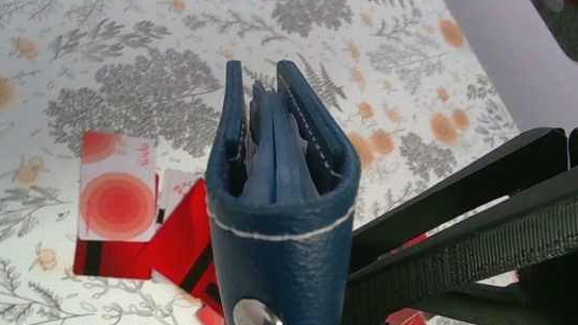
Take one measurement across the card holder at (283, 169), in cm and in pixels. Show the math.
Physical span: about 1.6 cm
Opposite edges: (212, 238), (349, 256)
Span in the image = sqrt((349 - 212)^2 + (256 - 238)^2) = 138 px
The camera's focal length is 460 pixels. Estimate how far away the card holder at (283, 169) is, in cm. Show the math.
Distance from the camera = focal length * physical span / span in the image = 460 * 1.6 / 138 = 5.3 cm
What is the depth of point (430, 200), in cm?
13.8
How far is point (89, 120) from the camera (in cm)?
35.5
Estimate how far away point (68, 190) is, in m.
0.33
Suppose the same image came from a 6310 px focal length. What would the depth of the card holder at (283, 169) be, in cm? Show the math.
Distance from the camera = focal length * physical span / span in the image = 6310 * 1.6 / 138 = 73.2 cm
